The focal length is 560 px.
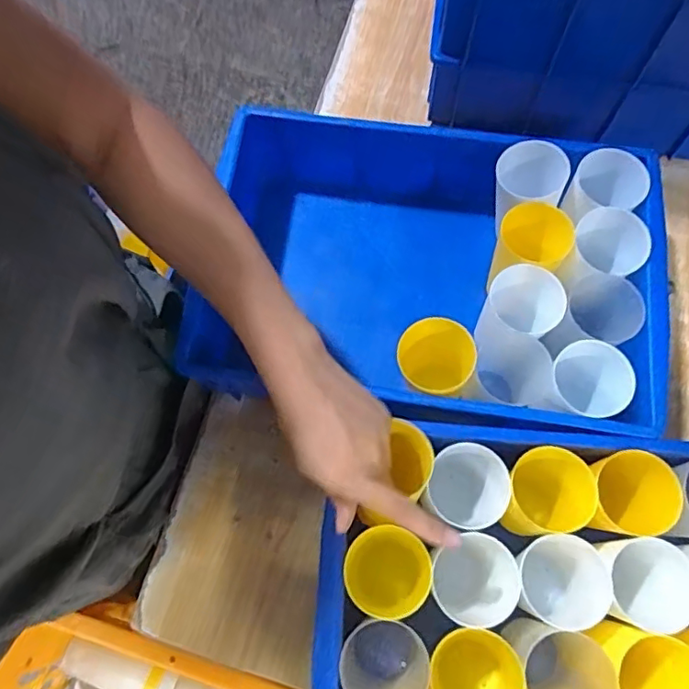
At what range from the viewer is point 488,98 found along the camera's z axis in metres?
0.627

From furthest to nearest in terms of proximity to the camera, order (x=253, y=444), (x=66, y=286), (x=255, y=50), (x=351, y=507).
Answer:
(x=255, y=50) > (x=253, y=444) > (x=351, y=507) > (x=66, y=286)

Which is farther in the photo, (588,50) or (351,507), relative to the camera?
(588,50)

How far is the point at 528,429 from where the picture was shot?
44.6 cm

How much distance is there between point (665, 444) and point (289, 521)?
0.331m

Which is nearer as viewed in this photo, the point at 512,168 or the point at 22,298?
the point at 22,298

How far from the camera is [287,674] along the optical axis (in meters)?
0.487

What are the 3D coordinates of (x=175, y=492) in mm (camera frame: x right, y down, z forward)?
(-164, 144, 542)

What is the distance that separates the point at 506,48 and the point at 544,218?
178 millimetres

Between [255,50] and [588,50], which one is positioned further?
[255,50]

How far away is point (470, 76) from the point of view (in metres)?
0.600

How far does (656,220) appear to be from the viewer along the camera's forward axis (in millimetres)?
504

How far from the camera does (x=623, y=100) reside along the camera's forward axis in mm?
571

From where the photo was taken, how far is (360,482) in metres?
0.367

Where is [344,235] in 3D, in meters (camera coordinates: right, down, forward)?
(0.001, -0.119, 0.611)

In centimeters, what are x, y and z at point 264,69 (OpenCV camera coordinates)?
(-23.0, -78.6, 159.7)

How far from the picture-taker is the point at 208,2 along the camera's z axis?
1.715m

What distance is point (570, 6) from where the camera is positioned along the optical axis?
48.5 centimetres

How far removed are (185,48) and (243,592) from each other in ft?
5.385

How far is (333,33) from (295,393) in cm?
160.5

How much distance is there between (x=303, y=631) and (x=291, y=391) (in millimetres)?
259

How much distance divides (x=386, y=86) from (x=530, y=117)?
0.174 metres

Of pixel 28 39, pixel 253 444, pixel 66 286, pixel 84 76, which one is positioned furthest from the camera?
pixel 253 444
